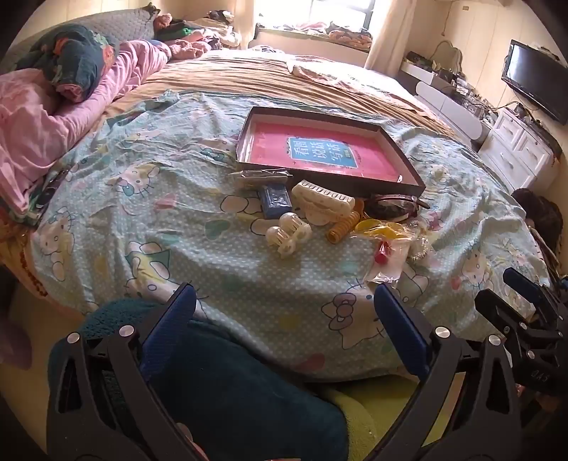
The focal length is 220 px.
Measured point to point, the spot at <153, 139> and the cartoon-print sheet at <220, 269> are 343 millimeters apart.
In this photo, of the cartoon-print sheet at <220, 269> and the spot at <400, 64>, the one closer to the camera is the cartoon-print sheet at <220, 269>.
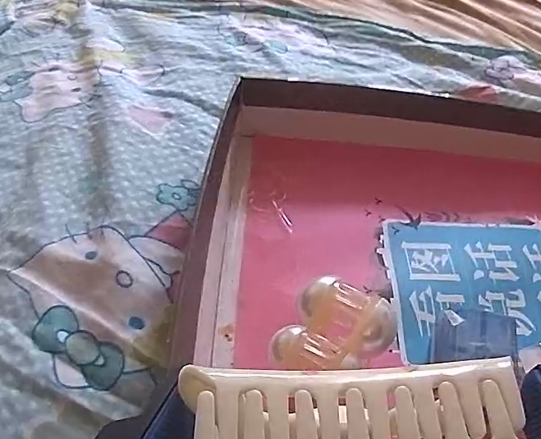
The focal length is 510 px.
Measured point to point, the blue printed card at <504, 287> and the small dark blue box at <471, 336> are 60 millimeters apart.
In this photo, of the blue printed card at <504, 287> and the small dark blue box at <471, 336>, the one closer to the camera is the small dark blue box.
